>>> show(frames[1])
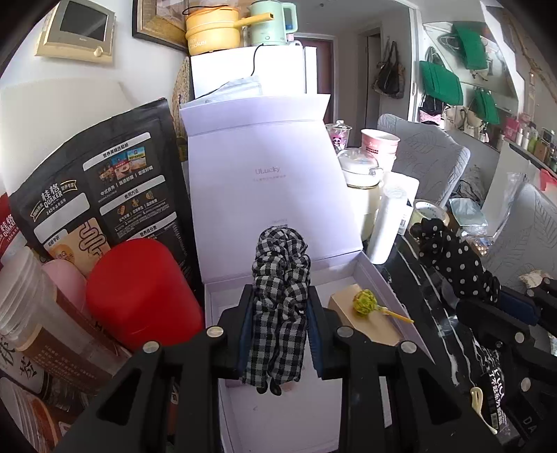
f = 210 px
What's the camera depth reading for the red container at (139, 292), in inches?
approximately 5.3 inches

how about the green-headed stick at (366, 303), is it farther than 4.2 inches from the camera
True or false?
true

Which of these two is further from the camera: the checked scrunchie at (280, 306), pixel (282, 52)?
pixel (282, 52)

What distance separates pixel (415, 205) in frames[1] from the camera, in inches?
approximately 15.4 inches

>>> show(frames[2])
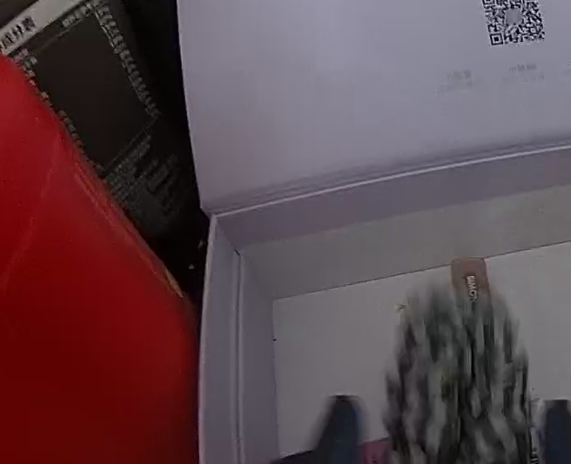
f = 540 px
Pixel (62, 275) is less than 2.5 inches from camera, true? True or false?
false

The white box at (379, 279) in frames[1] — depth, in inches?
approximately 9.8 inches

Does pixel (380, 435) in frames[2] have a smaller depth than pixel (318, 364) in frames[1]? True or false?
false

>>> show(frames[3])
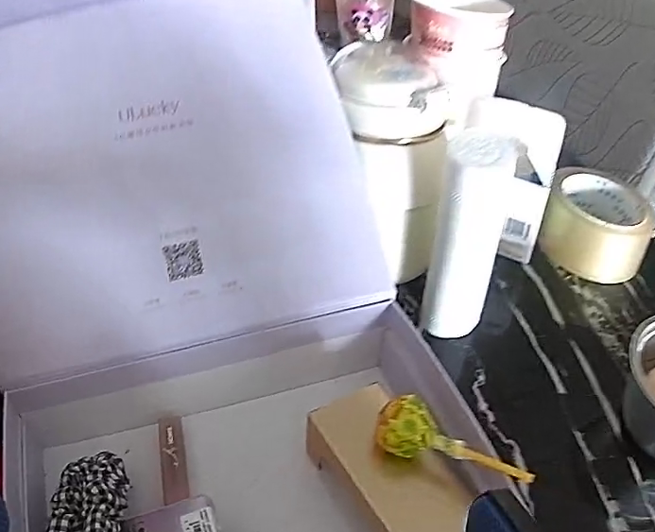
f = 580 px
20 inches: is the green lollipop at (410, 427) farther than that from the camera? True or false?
false

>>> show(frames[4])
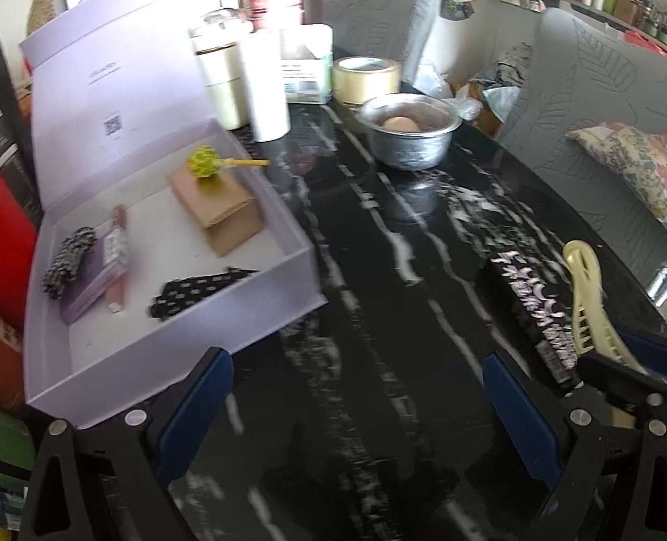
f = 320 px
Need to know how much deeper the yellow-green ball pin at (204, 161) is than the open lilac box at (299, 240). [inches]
approximately 1.9 inches

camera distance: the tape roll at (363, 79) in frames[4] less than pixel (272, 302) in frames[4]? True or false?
false

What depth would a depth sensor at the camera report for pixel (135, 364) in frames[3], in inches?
approximately 11.1 inches

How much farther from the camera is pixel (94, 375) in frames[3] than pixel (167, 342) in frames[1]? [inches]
4.7 inches

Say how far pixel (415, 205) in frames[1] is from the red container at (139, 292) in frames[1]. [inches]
approximately 19.3 inches

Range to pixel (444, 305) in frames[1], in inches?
approximately 10.1 inches

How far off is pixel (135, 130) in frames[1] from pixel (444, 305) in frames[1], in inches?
approximately 19.4 inches

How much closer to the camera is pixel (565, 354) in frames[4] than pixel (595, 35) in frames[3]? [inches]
18.3 inches

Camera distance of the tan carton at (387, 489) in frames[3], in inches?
approximately 9.9 inches

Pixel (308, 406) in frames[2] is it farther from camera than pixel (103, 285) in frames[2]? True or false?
true

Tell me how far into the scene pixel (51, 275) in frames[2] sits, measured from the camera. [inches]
approximately 4.0 inches

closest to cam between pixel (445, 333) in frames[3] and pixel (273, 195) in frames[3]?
pixel (273, 195) in frames[3]

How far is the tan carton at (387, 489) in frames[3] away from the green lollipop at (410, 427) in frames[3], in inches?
approximately 1.2 inches

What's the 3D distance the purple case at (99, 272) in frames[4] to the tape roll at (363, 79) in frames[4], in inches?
approximately 15.1 inches

